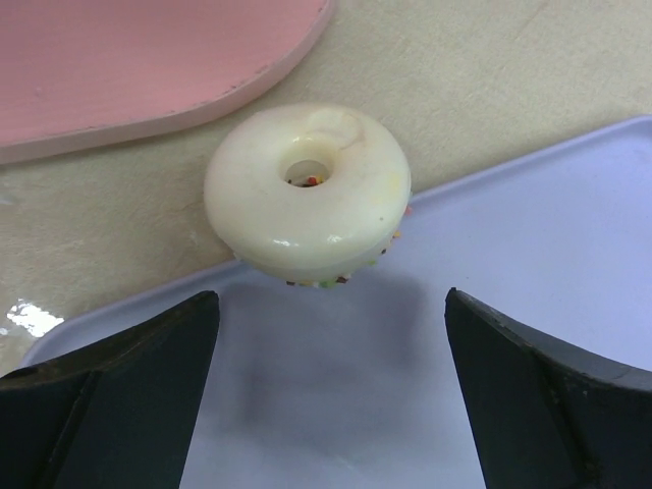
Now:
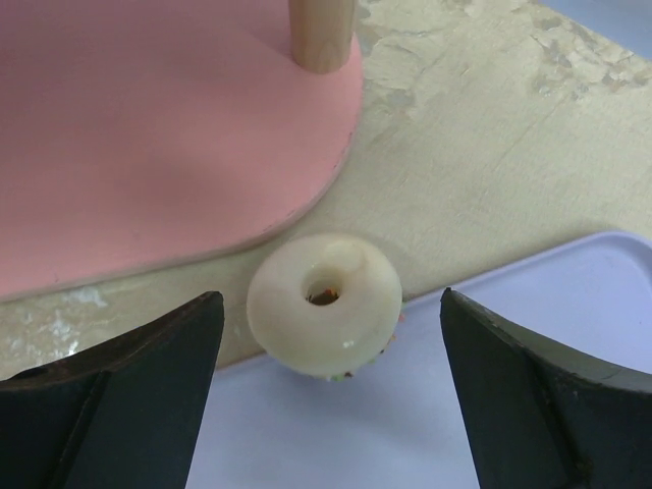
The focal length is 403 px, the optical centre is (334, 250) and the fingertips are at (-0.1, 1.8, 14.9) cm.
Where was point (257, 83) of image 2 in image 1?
out of view
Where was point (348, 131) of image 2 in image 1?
out of view
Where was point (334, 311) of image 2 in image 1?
[323, 194]
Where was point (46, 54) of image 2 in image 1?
out of view
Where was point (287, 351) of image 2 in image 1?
[263, 246]
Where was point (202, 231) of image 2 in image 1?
[139, 93]
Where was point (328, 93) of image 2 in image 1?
out of view
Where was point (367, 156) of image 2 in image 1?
[358, 15]
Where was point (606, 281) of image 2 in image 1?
[635, 177]
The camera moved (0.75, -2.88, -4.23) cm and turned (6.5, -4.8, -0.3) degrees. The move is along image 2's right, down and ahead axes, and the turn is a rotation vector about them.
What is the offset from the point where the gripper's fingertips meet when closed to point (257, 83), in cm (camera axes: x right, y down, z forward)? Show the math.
Match in image 1: out of view, so can't triangulate
Depth ≈ 19.6 cm
Right of the camera = (x - centre x) · depth / focal length = (257 - 334) · 19.6 / 403 = -3.7 cm
Down from the camera = (y - centre y) · depth / focal length = (83 - 250) · 19.6 / 403 = -8.1 cm
Offset = (right, down, depth) - fingertips = (-3.7, -8.1, 19.6) - (-0.1, 1.8, 14.9) = (-3.6, -9.9, 4.7) cm
Is that point where the fingertips would close? no
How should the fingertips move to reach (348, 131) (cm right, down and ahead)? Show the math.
Match in image 1: out of view, so can't triangulate
Depth ≈ 19.5 cm
Right of the camera = (x - centre x) · depth / focal length = (348 - 334) · 19.5 / 403 = 0.7 cm
Down from the camera = (y - centre y) · depth / focal length = (131 - 250) · 19.5 / 403 = -5.8 cm
Offset = (right, down, depth) - fingertips = (0.7, -5.8, 19.5) - (-0.1, 1.8, 14.9) = (0.8, -7.6, 4.6) cm
Is that point where the fingertips would close? no
